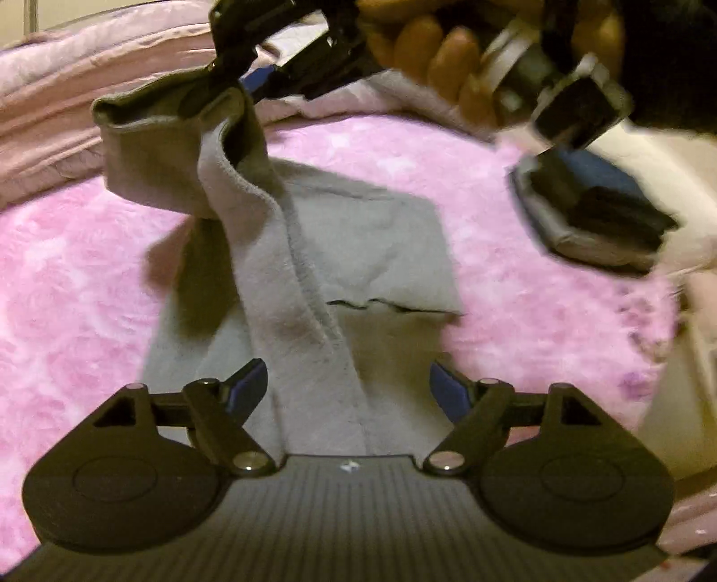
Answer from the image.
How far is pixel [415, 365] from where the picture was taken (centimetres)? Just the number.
35.4

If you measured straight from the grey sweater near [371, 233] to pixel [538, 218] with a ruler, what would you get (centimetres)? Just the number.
34.1

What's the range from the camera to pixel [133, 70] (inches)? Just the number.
13.8

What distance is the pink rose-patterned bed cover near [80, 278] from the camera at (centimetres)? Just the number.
34.7

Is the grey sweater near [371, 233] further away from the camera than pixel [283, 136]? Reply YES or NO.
NO

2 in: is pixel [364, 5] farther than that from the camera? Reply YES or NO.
YES

